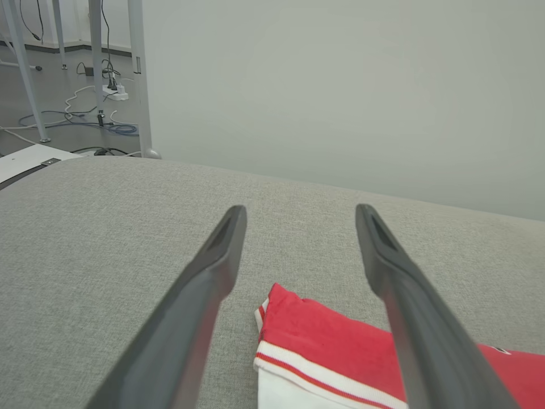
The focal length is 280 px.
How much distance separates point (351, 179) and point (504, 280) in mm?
424

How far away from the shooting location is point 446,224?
39.7 cm

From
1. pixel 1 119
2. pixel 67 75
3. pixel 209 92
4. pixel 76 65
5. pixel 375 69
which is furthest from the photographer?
pixel 76 65

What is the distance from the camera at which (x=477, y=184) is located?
660 millimetres

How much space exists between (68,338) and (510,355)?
34.1 cm

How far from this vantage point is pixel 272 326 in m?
0.202

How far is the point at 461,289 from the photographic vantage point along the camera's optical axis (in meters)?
0.282

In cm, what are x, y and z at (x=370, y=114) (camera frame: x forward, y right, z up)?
(59.5, 21.6, 19.9)

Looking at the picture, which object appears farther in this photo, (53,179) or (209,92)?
(209,92)

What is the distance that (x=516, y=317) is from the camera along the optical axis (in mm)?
260

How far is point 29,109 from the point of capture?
1447mm

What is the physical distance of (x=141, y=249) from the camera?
27.7cm

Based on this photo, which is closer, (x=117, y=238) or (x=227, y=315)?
(x=227, y=315)

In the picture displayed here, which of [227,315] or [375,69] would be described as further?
[375,69]

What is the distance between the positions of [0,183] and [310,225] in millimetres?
728

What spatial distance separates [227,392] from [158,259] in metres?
0.135

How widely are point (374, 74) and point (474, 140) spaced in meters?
0.286

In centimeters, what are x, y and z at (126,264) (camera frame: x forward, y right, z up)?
(26.0, -13.2, -5.4)

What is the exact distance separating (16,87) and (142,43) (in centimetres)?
178.2

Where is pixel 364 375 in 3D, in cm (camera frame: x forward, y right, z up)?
(18.5, 6.1, -11.5)

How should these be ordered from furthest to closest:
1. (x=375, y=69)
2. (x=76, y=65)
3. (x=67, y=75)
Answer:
(x=76, y=65)
(x=67, y=75)
(x=375, y=69)

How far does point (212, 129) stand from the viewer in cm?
66.0

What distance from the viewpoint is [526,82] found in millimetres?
520
